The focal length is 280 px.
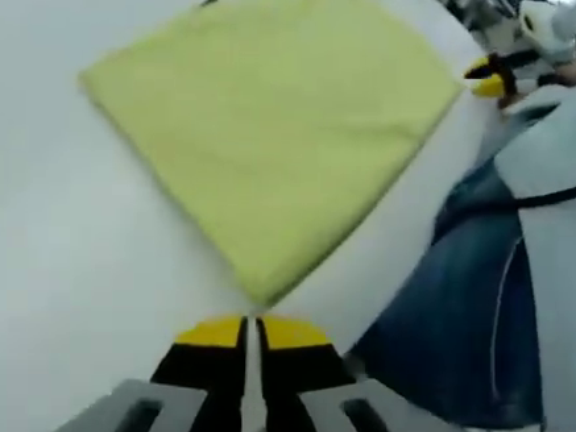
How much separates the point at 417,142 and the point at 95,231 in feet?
0.86

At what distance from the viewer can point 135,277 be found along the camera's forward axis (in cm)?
13.4

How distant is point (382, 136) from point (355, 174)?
2.00 inches

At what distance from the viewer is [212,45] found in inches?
7.26

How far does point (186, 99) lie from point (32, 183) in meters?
0.12

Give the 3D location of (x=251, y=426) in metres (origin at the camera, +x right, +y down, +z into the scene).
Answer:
(-0.017, 0.129, 0.134)

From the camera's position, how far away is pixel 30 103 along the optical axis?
0.411ft

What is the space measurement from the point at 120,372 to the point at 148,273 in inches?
2.44

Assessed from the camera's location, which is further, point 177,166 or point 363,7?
point 363,7

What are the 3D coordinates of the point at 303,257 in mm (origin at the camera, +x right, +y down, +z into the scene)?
(10, 25, 169)

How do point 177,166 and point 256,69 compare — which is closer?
point 177,166

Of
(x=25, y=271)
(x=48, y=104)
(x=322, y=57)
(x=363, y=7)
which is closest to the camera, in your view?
(x=25, y=271)

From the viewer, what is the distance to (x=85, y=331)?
0.12 metres

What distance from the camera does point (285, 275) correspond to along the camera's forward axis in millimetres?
162

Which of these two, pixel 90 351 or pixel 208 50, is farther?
pixel 208 50

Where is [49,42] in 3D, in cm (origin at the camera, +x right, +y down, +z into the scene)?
(-19.9, -14.8, 13.7)

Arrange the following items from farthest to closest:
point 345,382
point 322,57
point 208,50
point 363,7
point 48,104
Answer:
1. point 363,7
2. point 322,57
3. point 208,50
4. point 48,104
5. point 345,382

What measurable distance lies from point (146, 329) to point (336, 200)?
14.2cm

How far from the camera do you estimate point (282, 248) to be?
16.6cm

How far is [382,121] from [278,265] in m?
0.15

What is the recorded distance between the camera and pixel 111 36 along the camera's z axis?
15.9 centimetres

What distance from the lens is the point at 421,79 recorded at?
0.869 feet

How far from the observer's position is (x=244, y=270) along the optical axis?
0.507 ft
